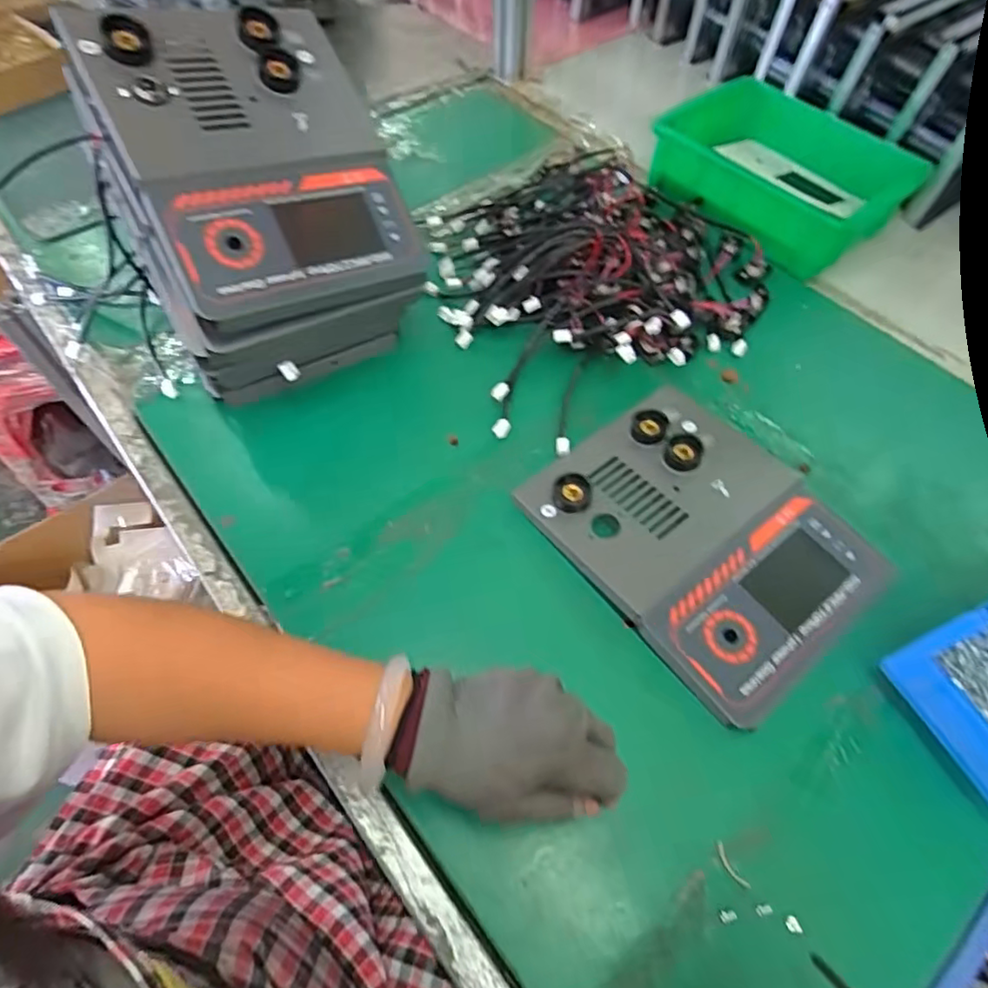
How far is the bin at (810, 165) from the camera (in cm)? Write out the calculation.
Endpoints: (681, 102), (878, 230)
Actual size ≈ 26.1 cm
Size in pixels = √((878 − 681)² + (230 − 102)²) = 235 px
Focal length ≈ 590 px
Distance = focal length × actual size / size in pixels = 590 × 26.1 / 235 = 65.5 cm
